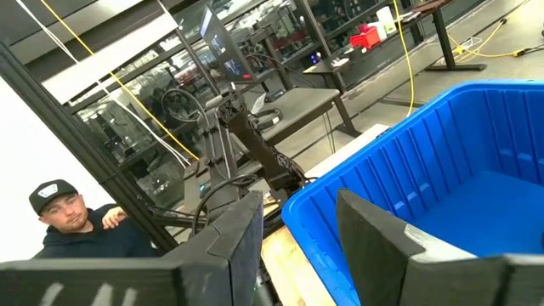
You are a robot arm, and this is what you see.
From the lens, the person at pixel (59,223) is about 1382 mm away.
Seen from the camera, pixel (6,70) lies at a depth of 539 mm.
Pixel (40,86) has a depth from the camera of 570 mm.
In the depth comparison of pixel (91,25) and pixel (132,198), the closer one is pixel (132,198).
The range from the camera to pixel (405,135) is 516 mm.
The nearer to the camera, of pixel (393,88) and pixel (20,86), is pixel (20,86).
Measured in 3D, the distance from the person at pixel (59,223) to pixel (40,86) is 1128 mm.
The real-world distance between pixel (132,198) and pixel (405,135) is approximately 623 mm.
